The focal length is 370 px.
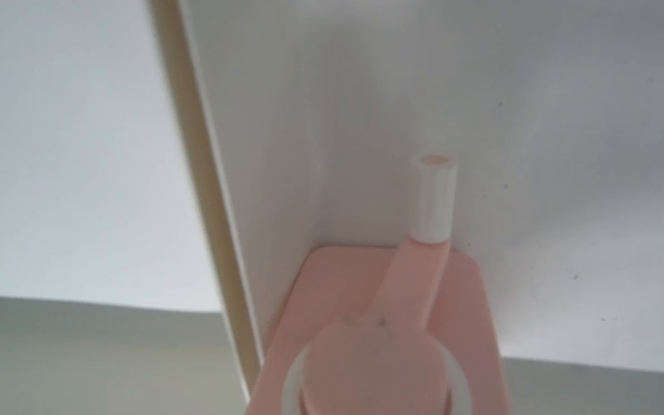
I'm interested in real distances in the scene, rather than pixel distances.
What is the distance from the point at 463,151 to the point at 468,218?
2.0cm

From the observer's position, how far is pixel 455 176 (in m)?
0.095

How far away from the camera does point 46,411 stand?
14.2 centimetres

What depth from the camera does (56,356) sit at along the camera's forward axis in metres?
0.155

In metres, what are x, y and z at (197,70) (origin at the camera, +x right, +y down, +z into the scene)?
(-0.022, -0.020, 0.064)

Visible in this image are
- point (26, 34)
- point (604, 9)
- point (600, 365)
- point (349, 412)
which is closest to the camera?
point (349, 412)

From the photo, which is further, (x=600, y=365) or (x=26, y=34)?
(x=600, y=365)

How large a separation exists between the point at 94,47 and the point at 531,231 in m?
0.130

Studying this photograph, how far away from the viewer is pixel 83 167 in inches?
4.87

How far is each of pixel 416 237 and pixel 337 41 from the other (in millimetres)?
49

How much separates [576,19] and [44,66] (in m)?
0.135

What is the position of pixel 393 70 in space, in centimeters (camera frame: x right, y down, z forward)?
(1.5, -3.1, 9.5)

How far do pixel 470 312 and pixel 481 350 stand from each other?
12mm

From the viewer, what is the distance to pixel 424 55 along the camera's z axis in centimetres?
9.2

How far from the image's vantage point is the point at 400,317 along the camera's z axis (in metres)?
0.076

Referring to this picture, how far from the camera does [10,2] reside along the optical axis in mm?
103

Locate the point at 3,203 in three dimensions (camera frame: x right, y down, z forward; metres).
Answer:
(-0.115, -0.001, 0.136)

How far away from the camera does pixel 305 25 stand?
0.094 metres

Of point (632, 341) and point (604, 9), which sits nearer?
point (604, 9)

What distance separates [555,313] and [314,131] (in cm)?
9.8

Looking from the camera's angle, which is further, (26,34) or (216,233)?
(26,34)

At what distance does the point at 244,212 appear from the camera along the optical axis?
0.079m

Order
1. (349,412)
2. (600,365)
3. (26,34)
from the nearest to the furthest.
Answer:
1. (349,412)
2. (26,34)
3. (600,365)
